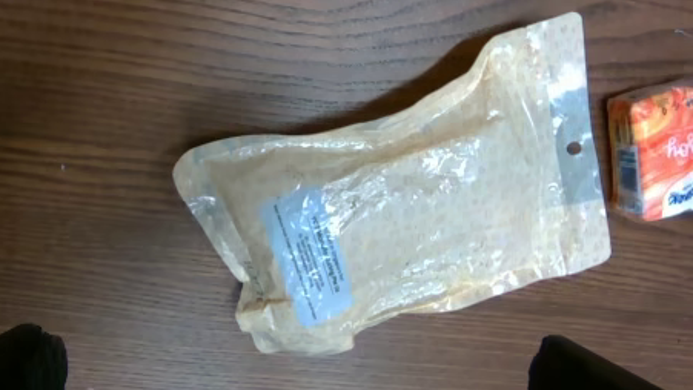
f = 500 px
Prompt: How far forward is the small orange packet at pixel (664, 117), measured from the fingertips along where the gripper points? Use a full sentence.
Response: The along-axis distance from the fingertips to the small orange packet at pixel (664, 117) works out to 19.7 centimetres.

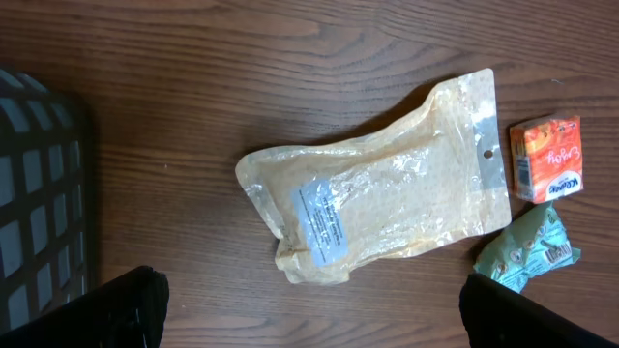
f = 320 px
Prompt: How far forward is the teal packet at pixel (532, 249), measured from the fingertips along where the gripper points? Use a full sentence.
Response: The along-axis distance from the fingertips to the teal packet at pixel (532, 249) works out to 16.6 centimetres.

